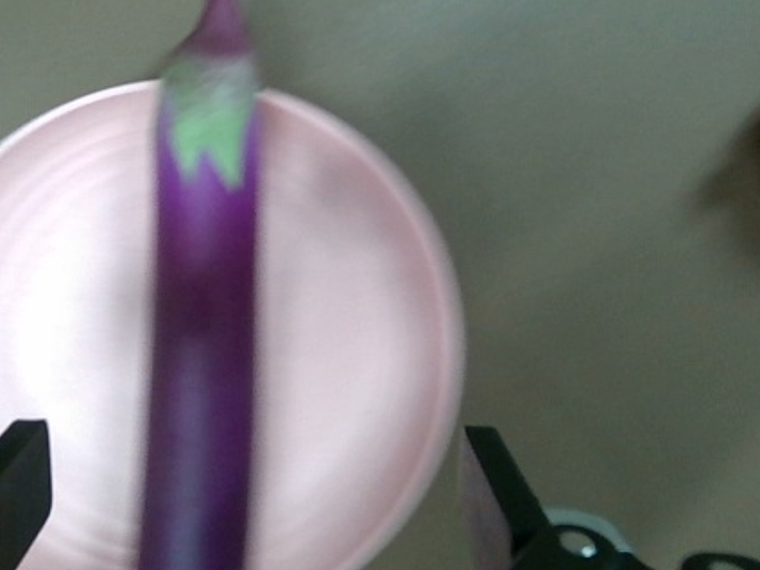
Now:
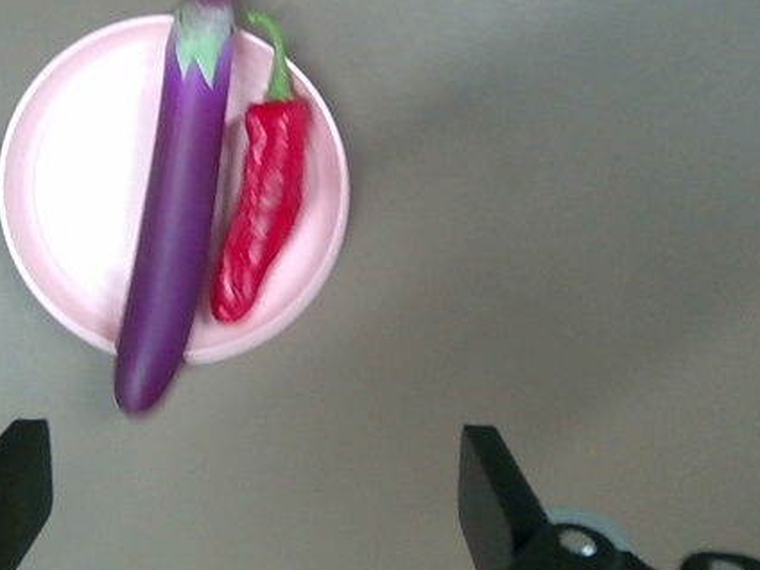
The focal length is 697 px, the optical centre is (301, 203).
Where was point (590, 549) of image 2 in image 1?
on the gripper
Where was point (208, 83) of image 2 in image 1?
[227, 181]
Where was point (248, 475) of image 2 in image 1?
out of view
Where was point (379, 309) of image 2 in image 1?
hidden
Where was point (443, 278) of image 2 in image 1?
[589, 421]
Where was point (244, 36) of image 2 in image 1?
[270, 100]
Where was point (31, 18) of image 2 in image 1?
out of view
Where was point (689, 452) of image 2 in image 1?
out of view
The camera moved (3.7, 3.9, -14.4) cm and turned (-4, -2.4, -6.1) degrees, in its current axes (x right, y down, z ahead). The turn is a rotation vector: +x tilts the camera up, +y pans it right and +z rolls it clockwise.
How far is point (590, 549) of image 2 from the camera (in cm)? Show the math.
Match in image 1: it moves with the camera, so can't triangulate
Estimated depth ≈ 10.2 cm
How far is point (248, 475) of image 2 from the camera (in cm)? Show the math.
Match in image 1: out of view, so can't triangulate
Estimated depth ≈ 43.9 cm
